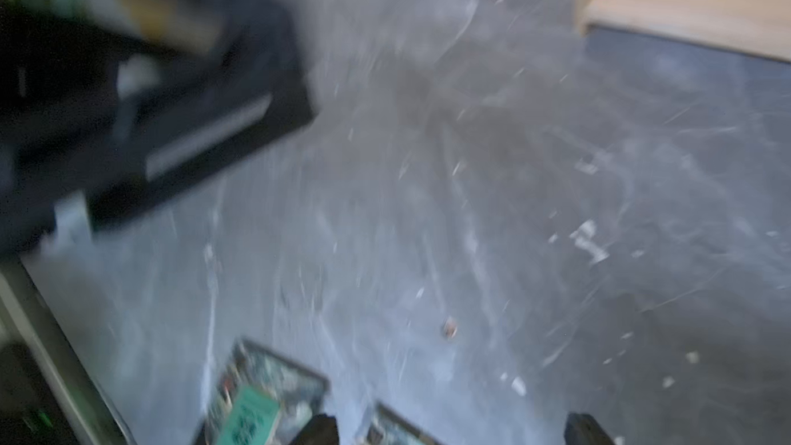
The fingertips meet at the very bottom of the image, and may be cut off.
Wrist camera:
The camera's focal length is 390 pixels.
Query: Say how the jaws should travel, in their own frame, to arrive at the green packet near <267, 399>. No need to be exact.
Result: Left: 12 cm, down: 13 cm, forward: 11 cm.
